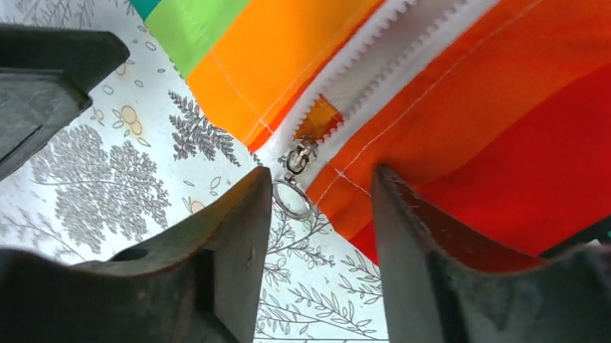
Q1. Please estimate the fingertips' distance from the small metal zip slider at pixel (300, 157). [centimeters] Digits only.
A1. 1.5

